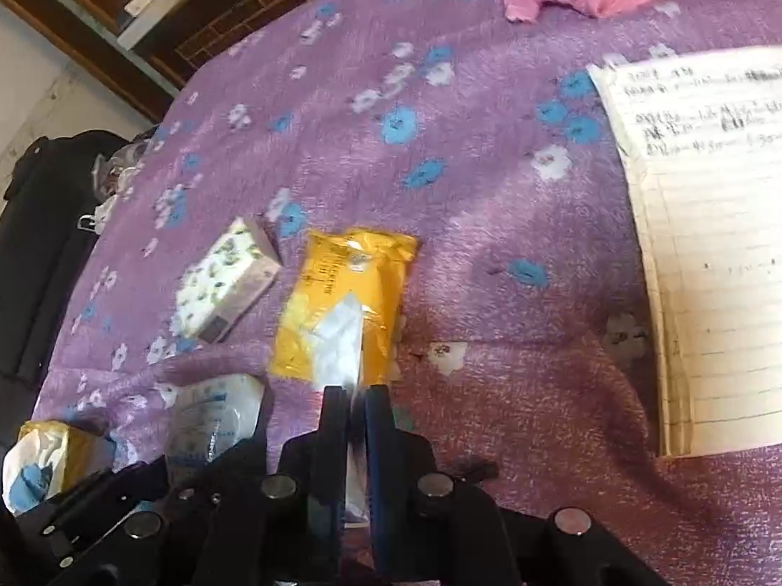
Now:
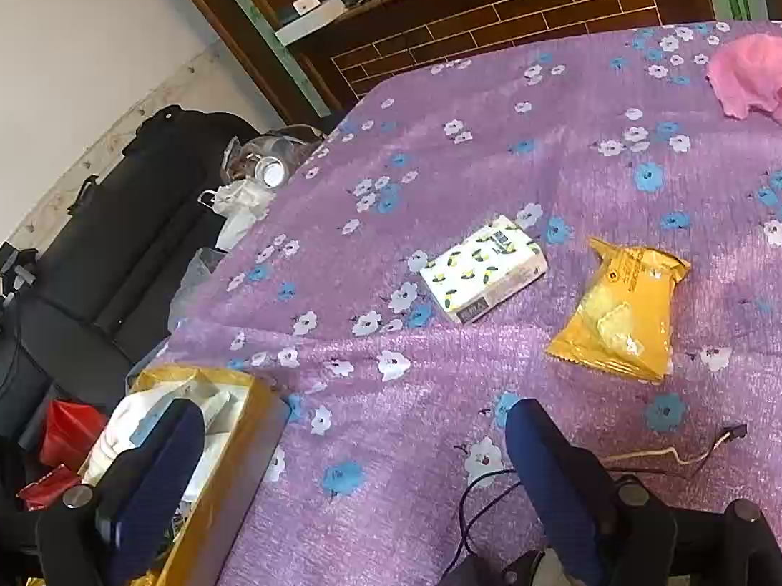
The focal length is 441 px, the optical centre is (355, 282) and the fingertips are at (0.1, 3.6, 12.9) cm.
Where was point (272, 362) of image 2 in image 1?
[88, 405]
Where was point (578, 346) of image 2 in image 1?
[291, 362]
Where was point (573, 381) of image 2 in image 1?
[296, 399]
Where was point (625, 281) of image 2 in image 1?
[321, 282]
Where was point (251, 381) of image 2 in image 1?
[67, 430]
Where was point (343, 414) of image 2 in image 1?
[142, 446]
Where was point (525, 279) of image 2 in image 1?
[258, 285]
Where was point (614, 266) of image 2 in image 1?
[309, 266]
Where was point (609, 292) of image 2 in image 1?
[305, 298]
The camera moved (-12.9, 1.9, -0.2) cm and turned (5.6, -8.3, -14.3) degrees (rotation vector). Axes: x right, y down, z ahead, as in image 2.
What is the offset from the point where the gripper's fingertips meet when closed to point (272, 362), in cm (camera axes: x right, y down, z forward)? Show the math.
In image 1: (88, 405)
Lens distortion: too large to triangulate
Depth: about 32.0 cm
Right of the camera: about -6.2 cm
Down from the camera: about 5.9 cm
Offset = (right, down, depth) - fingertips = (-6.2, 5.9, 32.0) - (0.1, 3.6, 12.9) = (-6.3, 2.3, 19.1) cm
Between the fingers? no
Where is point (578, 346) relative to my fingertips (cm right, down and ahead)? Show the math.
In image 1: (291, 362)
Lens distortion: too large to triangulate
Depth: about 20.9 cm
Right of the camera: about 11.7 cm
Down from the camera: about 3.4 cm
Offset = (right, down, depth) - fingertips = (11.7, 3.4, 20.9) - (0.1, 3.6, 12.9) = (11.6, -0.2, 8.0) cm
Between the fingers? no
